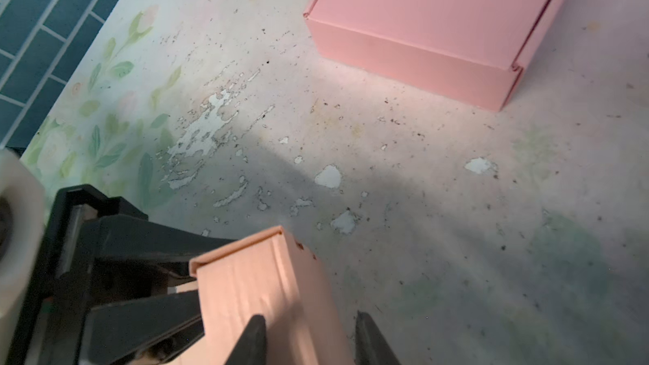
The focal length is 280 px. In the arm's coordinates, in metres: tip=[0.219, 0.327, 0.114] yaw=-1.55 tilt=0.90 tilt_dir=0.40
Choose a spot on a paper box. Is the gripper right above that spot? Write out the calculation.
Paper box: pixel (264, 276)
Going straight down, the gripper lands at: (305, 328)
Offset right in the image ≈ -0.016 m
Offset up in the image ≈ 0.016 m
Image right, in the arm's axes = (cos(yaw), sin(yaw)) = (cos(-1.55), sin(-1.55)) = (0.021, -1.000)
Image up, in the arm's axes = (-sin(yaw), cos(yaw)) = (1.000, 0.021)
Move = offset right × image right + offset up × image up = -0.016 × (0.021, -1.000) + 0.016 × (1.000, 0.021) = (0.016, 0.016) m
Goal = tip + move = (0.219, 0.327) + (0.016, 0.016) = (0.235, 0.343) m
Length of the move = √(0.016² + 0.016²) = 0.023 m
Lined up (within 0.02 m)? 0.023 ≥ 0.02, so no
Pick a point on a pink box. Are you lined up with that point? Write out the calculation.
Pink box: pixel (435, 4)
Going straight down, the gripper lands at: (305, 328)
Offset right in the image ≈ 0.065 m
Offset up in the image ≈ 0.166 m
Image right, in the arm's axes = (cos(yaw), sin(yaw)) = (cos(-1.55), sin(-1.55)) = (0.021, -1.000)
Image up, in the arm's axes = (-sin(yaw), cos(yaw)) = (1.000, 0.021)
Move = offset right × image right + offset up × image up = 0.065 × (0.021, -1.000) + 0.166 × (1.000, 0.021) = (0.167, -0.062) m
Goal = tip + move = (0.219, 0.327) + (0.167, -0.062) = (0.386, 0.265) m
Length of the move = √(0.167² + (-0.062)²) = 0.178 m
Lined up (within 0.02 m)? 0.178 ≥ 0.02, so no
